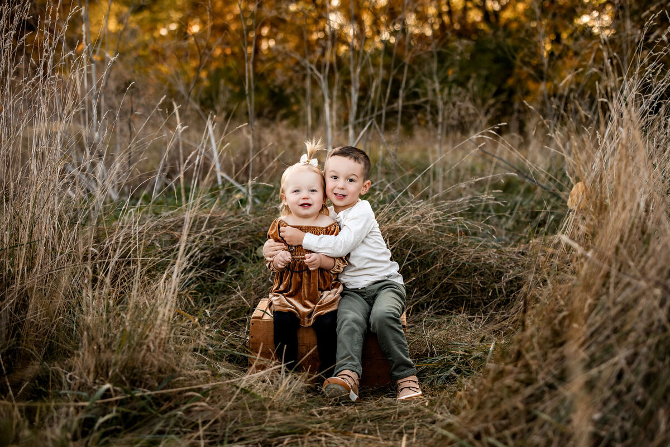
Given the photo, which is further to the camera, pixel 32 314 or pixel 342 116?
pixel 342 116

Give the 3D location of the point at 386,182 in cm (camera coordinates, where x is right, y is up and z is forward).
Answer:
(40, 31, 412)

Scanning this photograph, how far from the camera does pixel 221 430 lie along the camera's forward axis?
168 cm

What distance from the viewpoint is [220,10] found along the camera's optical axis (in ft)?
31.3

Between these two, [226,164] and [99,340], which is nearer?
[99,340]

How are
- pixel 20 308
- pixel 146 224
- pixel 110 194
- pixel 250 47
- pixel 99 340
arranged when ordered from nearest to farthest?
pixel 99 340, pixel 20 308, pixel 146 224, pixel 110 194, pixel 250 47

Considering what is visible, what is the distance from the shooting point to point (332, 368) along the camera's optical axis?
240 centimetres

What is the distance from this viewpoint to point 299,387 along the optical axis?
2.04 metres

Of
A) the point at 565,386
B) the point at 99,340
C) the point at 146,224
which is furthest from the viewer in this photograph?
the point at 146,224

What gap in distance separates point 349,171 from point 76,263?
125 centimetres

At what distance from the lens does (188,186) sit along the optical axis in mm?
5199

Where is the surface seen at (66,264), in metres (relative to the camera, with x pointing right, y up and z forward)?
(-1.12, -0.17, 2.23)

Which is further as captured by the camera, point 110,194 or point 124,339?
point 110,194

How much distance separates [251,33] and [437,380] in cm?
942

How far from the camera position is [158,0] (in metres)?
10.1

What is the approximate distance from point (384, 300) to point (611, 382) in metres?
1.13

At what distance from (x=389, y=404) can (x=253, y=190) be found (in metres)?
2.56

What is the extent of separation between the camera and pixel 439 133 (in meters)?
4.54

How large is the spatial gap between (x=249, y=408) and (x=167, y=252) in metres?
1.60

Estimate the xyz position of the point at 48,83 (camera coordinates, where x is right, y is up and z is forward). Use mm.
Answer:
(-1234, 603, 2301)

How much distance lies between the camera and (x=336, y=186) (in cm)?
249

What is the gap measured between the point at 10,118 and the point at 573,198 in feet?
7.90

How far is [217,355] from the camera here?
2.47m
